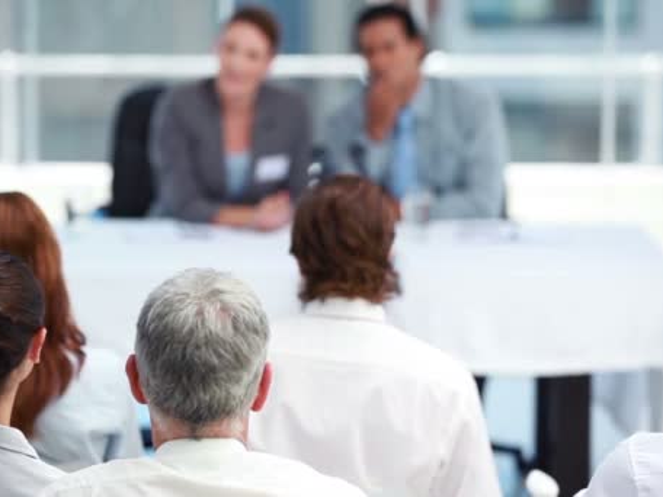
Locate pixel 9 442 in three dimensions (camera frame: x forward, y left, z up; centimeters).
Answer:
(314, 41, -25)

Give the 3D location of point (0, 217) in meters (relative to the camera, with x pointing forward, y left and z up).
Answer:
(4.04, 0.54, 0.05)

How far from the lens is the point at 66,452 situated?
12.9 feet

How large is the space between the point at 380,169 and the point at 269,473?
4.59m

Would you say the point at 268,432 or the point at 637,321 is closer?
the point at 268,432

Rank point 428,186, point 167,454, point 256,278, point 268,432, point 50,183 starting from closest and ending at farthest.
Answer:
point 167,454, point 268,432, point 256,278, point 428,186, point 50,183

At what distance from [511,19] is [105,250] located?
12527 millimetres

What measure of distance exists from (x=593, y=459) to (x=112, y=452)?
3178 mm

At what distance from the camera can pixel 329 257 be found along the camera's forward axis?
414 cm

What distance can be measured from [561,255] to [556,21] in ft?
41.1

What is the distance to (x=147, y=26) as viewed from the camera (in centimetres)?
1041

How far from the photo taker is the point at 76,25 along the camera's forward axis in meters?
10.2

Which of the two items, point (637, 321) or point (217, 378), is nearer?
point (217, 378)

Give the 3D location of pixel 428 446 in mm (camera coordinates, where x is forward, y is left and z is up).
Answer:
(3836, -150, -307)

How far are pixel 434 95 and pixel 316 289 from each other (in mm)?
3208

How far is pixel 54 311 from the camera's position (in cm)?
402

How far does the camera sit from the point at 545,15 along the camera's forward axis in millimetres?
18573

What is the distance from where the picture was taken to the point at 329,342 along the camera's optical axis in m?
3.96

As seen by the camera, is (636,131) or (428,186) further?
(636,131)

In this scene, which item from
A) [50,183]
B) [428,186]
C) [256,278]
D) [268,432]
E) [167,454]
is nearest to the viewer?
[167,454]

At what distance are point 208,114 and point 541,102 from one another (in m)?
16.1

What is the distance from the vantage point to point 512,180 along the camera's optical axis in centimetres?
956

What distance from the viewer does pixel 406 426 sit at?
3823mm
